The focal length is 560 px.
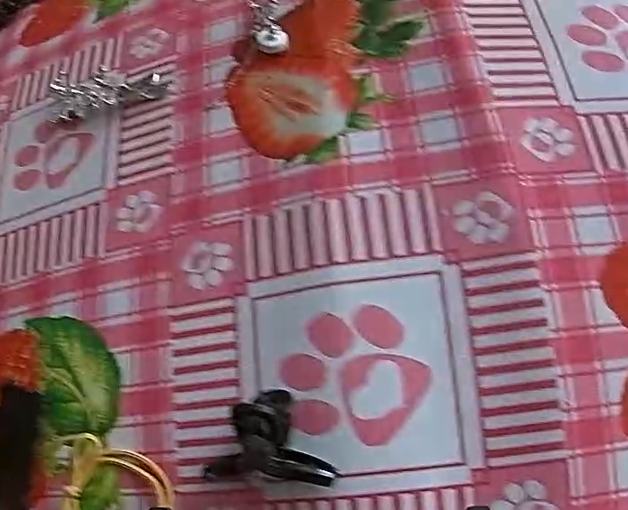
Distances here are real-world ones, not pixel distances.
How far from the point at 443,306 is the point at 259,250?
2.59 inches

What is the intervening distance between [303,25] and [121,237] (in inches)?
4.58

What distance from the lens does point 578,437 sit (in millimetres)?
149

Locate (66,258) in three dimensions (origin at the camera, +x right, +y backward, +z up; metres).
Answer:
(-0.102, -0.215, 0.002)

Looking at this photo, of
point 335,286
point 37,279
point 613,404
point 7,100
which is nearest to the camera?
point 613,404

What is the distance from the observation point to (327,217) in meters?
0.191

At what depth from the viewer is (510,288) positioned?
16.9 centimetres

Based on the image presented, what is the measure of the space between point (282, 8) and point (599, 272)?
170 mm

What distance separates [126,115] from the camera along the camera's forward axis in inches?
9.19

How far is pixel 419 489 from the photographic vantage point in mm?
154

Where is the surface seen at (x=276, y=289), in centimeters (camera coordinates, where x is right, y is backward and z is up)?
(-1.2, -18.7, -1.1)

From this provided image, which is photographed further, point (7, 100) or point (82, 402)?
point (7, 100)

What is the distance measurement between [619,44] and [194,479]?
23.3 centimetres

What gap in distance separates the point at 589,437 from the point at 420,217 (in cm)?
9.0

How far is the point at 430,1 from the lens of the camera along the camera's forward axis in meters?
0.216

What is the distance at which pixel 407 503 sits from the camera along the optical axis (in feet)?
0.504

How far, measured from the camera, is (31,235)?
22.5 cm

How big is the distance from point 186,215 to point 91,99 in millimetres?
87

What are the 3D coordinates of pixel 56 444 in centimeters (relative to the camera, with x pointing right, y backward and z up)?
(-10.0, -18.8, -6.9)

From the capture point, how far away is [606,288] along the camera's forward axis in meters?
0.162

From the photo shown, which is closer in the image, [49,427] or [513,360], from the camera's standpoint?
[513,360]

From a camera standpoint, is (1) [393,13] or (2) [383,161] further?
(1) [393,13]

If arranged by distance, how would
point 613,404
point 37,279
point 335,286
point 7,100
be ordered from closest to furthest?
1. point 613,404
2. point 335,286
3. point 37,279
4. point 7,100
